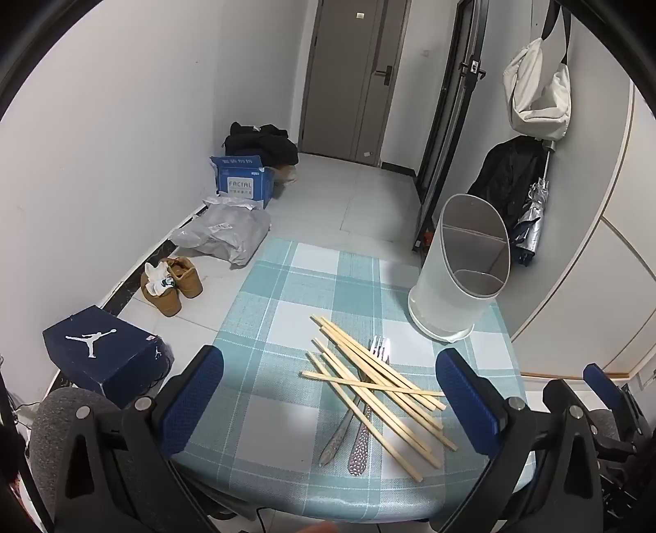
What distance is point x=270, y=112 from the camera at? (in centimetres) Tell me briefly.
Answer:
It's about 135.6 cm away.
Length of the straight line joining point x=450, y=83 and point x=380, y=461? (in centimetres) Tell me briefly.
Answer:
Approximately 195.1 cm.
Need depth of point x=469, y=133 from the camera. (in centimetres) Tell me briefly.
Answer:
It's about 75.8 cm away.
Depth comparison between point x=450, y=83 and point x=380, y=461: which is farther? Tell me briefly.
Answer:
Point x=450, y=83 lies farther out.
how far away is point x=469, y=133 from point x=125, y=310
(in centimetres) Tell me briefly.
Answer:
I get 137.5 cm.
Which one is deeper in the image, point x=306, y=159 or point x=125, y=310? Tell me briefly.
Answer:
Looks like point x=306, y=159.
point x=335, y=238 further than 300 cm from cam
Answer:
no
